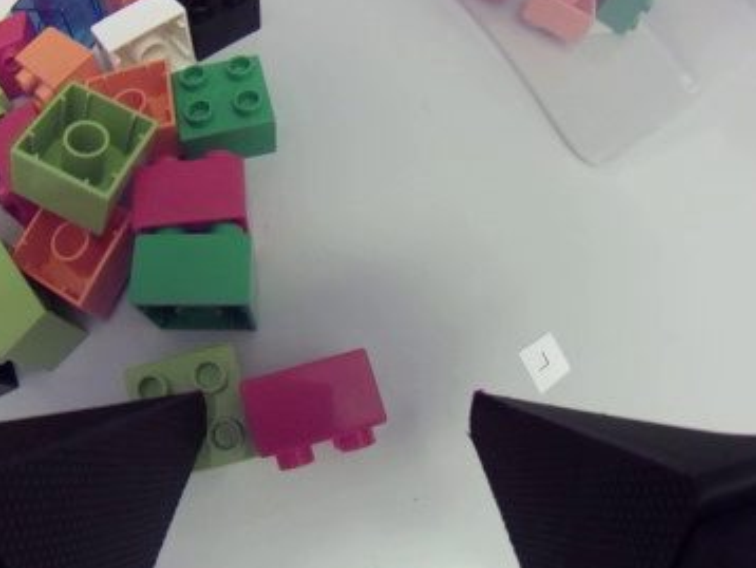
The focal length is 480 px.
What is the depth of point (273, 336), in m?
0.146
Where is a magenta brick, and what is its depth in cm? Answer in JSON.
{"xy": [313, 402], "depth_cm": 11.0}
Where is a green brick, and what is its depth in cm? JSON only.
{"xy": [201, 370], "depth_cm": 12.3}
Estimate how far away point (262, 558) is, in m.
0.125
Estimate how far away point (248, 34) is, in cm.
18.1
